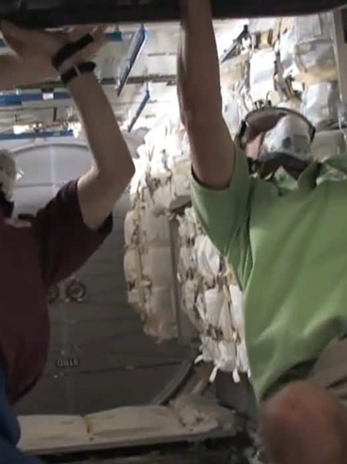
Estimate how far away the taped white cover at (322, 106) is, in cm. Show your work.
Edge pixels: (320, 81), (320, 130)
Actual span ≈ 15.4 cm
Span in the image = 130 - 81 = 49 px
Focal length ≈ 870 px
Distance = focal length * actual span / span in the image = 870 * 15.4 / 49 = 273.4 cm
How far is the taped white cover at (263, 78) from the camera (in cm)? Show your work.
Edge pixels: (262, 49), (261, 100)
Actual span ≈ 18.1 cm
Span in the image = sqrt((262 - 261)^2 + (100 - 49)^2) = 51 px
Distance = focal length * actual span / span in the image = 870 * 18.1 / 51 = 308.8 cm
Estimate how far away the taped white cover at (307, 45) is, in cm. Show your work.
Edge pixels: (307, 15), (307, 85)
Actual span ≈ 21.8 cm
Span in the image = 85 - 15 = 70 px
Distance = focal length * actual span / span in the image = 870 * 21.8 / 70 = 270.9 cm
